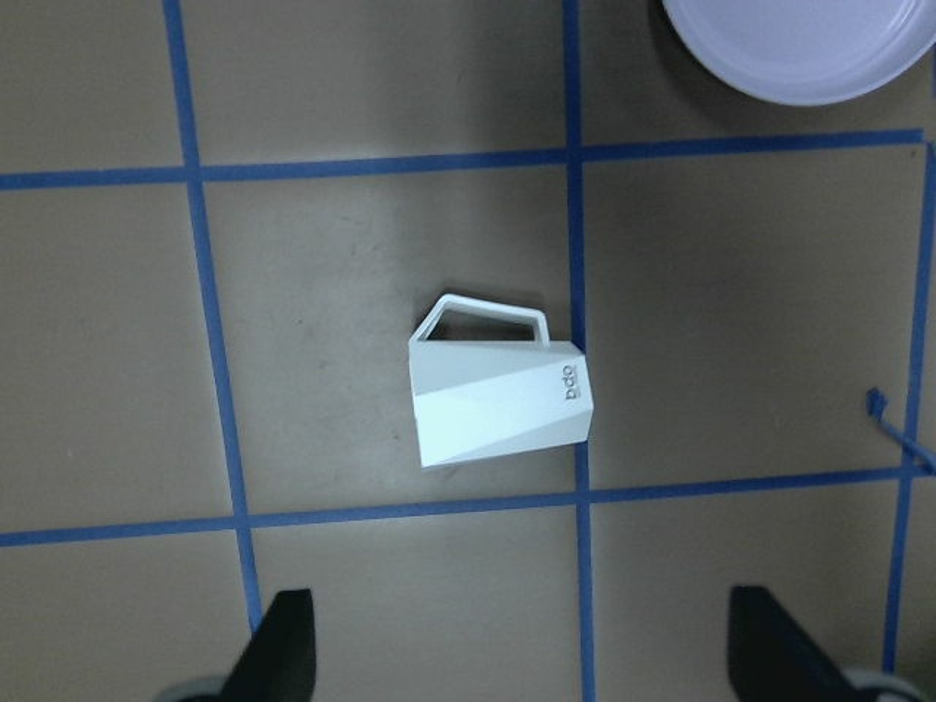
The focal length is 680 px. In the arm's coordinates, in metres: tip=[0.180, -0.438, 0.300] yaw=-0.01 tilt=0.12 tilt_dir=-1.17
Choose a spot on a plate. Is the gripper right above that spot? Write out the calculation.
Plate: pixel (787, 51)
Where the gripper would land: (472, 362)
Offset right in the picture ≈ 0.200 m
Offset up in the picture ≈ 0.183 m
Picture right, in the arm's axes = (cos(yaw), sin(yaw)) = (cos(-0.01), sin(-0.01)) = (1.000, -0.010)
Picture up, in the arm's axes = (-sin(yaw), cos(yaw)) = (0.010, 1.000)
Move = offset right × picture right + offset up × picture up = 0.200 × (1.000, -0.010) + 0.183 × (0.010, 1.000) = (0.202, 0.181) m
New position = tip + move = (0.180, -0.438) + (0.202, 0.181) = (0.382, -0.257) m
Distance to move = √(0.202² + 0.181²) = 0.271 m
Lined up (within 0.02 m)? 0.271 ≥ 0.02, so no
